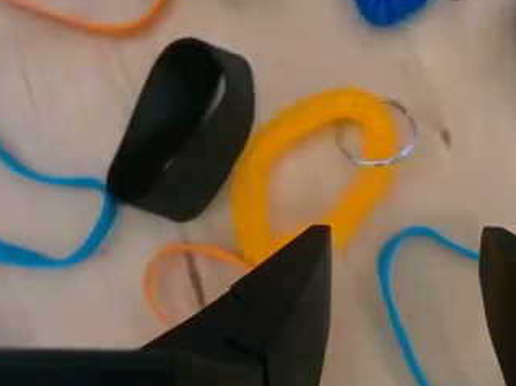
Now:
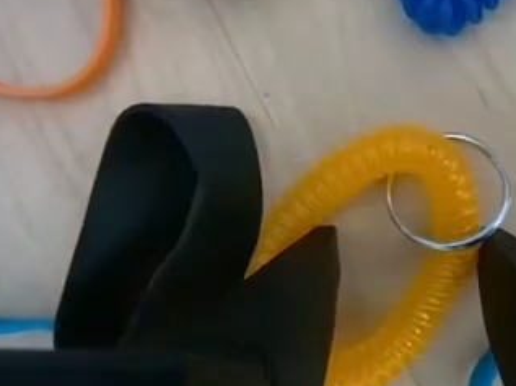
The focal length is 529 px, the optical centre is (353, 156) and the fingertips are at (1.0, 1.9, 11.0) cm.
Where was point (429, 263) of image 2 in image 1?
[361, 175]
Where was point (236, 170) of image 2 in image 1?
[240, 91]
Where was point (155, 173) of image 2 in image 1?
[184, 87]
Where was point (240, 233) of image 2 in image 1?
[237, 131]
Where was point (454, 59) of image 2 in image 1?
[385, 44]
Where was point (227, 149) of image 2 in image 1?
[234, 77]
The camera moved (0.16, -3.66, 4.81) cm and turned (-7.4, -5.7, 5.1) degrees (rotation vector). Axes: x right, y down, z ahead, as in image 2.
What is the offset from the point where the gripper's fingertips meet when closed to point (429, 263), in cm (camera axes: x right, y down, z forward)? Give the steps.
Same point in image 1: (361, 175)
Lens distortion: small
Without the rotation = (361, 175) rotated by (7.4, 5.7, -5.1) degrees = (413, 103)
Disparity in y = 103 - 263 = -160 px
Pixels from centre = 103 - 156 = -53 px
Depth = (focal length × move down - pixels from centre × move ahead) / disparity = (529 × (-3.66) - (-53) × 4.81) / (-160) = (-1936.14 - (-254.93)) / (-160) = -1681.21 / (-160) = 10.5 cm
Right of the camera = (x - centre x) × depth / focal length = (429 - 353) × 10.5 / 529 = 1.5 cm
Down from the camera = (y - centre y) × depth / focal length = (263 - 156) × 10.5 / 529 = 2.1 cm
Offset = (right, down, depth) - fingertips = (1.5, 2.1, 10.5) - (1.0, 1.9, 11.0) = (0.5, 0.2, -0.5) cm
Between the fingers? yes
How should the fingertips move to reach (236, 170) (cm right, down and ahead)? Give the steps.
Same point in image 1: (240, 91)
Lens distortion: small
Without the rotation = (240, 91) rotated by (7.4, 5.7, -5.1) degrees = (284, 30)
Disparity in y = 30 - 170 = -140 px
Pixels from centre = 30 - 156 = -126 px
Depth = (focal length × move down - pixels from centre × move ahead) / disparity = (529 × (-3.66) - (-126) × 4.81) / (-140) = (-1936.14 - (-606.06)) / (-140) = -1330.08 / (-140) = 9.5 cm
Right of the camera = (x - centre x) × depth / focal length = (236 - 353) × 9.5 / 529 = -2.1 cm
Down from the camera = (y - centre y) × depth / focal length = (170 - 156) × 9.5 / 529 = 0.3 cm
Offset = (right, down, depth) - fingertips = (-2.1, 0.3, 9.5) - (1.0, 1.9, 11.0) = (-3.1, -1.6, -1.5) cm
Between the fingers? no
